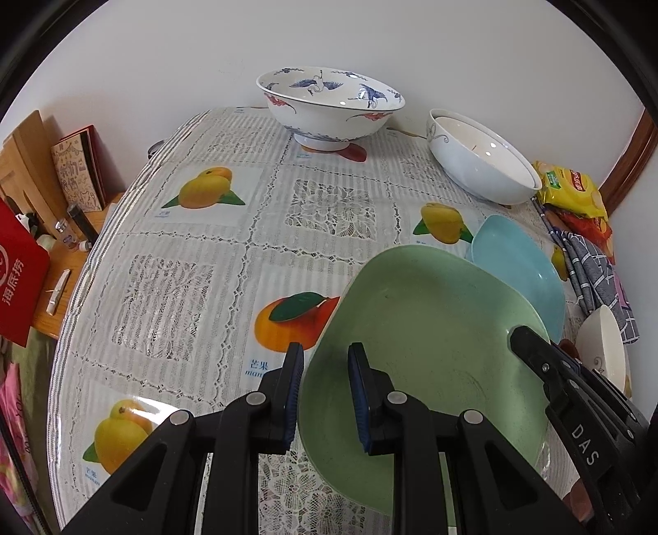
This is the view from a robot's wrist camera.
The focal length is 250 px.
The actual distance between the table at x=185, y=288 and the point at x=245, y=160 is close to seventeen centimetres.
The table at x=185, y=288 appears at a camera distance of seventeen centimetres.
For the point at x=199, y=426 versus the point at x=246, y=205, the deeper object is the point at x=246, y=205.
The camera sees the point at x=369, y=112 at a depth of twenty centimetres.
In terms of distance to the camera, between the point at x=508, y=336 and the point at x=245, y=160 the larger belongs to the point at x=245, y=160.
The distance from the camera to the point at x=435, y=416 is seven centimetres.
From the viewpoint of this photo, the point at x=453, y=251 is twenty-three centimetres away.
The straight-line distance between the point at x=453, y=251 and the point at x=435, y=416 is twenty centimetres.
